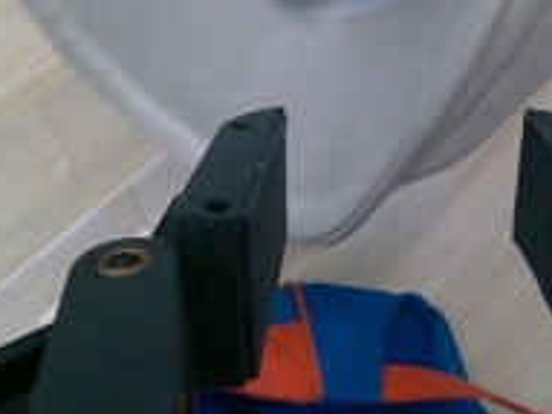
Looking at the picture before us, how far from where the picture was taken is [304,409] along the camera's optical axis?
0.715ft

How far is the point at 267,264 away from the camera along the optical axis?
0.306 ft

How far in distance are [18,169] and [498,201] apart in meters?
0.203

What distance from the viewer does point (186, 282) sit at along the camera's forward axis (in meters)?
0.084

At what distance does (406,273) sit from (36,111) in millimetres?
163

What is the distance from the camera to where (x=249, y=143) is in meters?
0.100

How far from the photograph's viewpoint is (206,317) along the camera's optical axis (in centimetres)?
8.4

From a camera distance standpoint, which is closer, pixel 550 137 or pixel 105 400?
pixel 105 400

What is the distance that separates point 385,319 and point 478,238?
66 mm

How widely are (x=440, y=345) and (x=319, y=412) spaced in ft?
0.167

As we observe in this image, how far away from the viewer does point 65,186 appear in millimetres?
289

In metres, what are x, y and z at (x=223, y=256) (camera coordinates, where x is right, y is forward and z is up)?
(-0.006, 0.082, -0.006)

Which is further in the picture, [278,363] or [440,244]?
[440,244]

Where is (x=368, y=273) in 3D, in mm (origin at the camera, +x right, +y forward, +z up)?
(40, 265, -28)

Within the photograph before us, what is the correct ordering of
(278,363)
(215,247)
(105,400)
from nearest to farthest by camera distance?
(105,400) → (215,247) → (278,363)

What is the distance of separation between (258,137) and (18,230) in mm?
211

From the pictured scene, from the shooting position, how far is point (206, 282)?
0.083 meters

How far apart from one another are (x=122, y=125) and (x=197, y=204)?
222mm

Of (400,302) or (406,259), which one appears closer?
(400,302)

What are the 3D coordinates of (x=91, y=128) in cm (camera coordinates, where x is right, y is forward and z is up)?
(-7.9, 28.4, 3.4)

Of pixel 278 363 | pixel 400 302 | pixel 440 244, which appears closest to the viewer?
pixel 278 363

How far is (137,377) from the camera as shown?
2.38 inches

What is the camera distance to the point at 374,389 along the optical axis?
0.654ft
